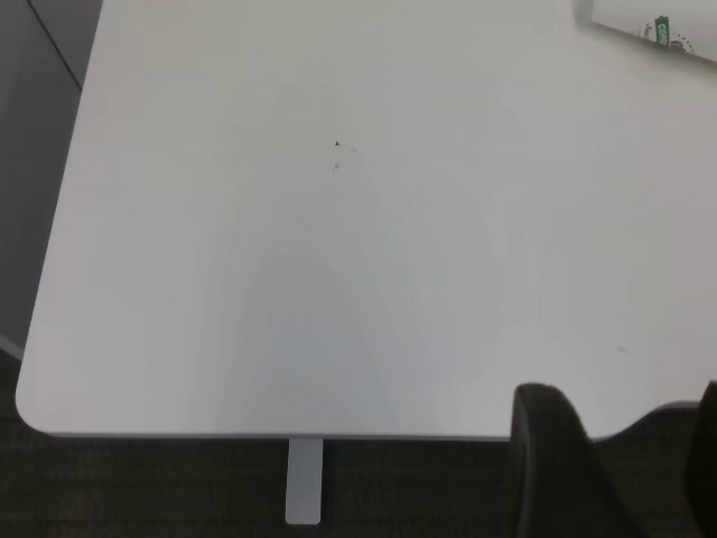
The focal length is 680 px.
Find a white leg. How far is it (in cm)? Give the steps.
Location: (305, 467)
Edge pixels: (287, 481), (321, 482)
Apparent size = √((321 - 287)² + (482 - 481)²) = 34 px
Actual size ≈ 6.1 cm
Distance = focal length × actual size / apparent size = 680 × 6.1 / 34 = 122.0 cm
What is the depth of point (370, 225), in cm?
52.4
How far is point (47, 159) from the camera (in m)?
0.941
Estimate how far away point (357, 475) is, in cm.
126.9
